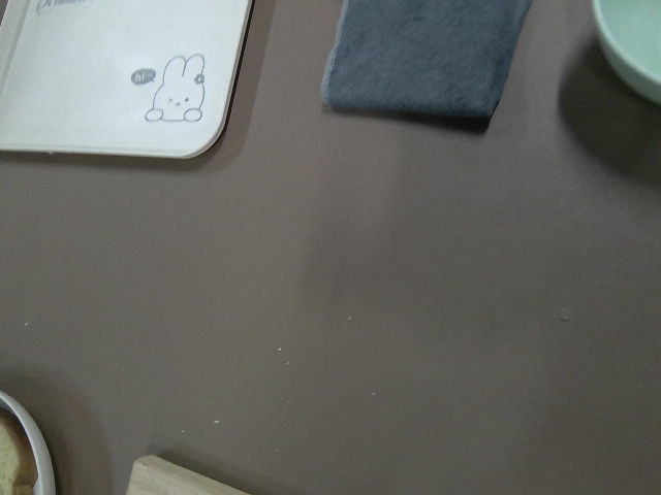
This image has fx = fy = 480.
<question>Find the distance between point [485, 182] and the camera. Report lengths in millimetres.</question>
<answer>The camera is 310 millimetres from point [485, 182].</answer>
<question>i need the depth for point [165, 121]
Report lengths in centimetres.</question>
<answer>About 41.2 centimetres from the camera.</answer>
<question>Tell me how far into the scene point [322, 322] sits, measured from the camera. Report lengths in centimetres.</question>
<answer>That's 32.8 centimetres.</answer>
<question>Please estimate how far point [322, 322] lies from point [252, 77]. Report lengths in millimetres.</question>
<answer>Around 210 millimetres, point to point.</answer>
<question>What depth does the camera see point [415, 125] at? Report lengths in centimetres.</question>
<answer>About 33.5 centimetres from the camera.</answer>
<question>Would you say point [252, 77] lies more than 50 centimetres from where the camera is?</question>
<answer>No.</answer>
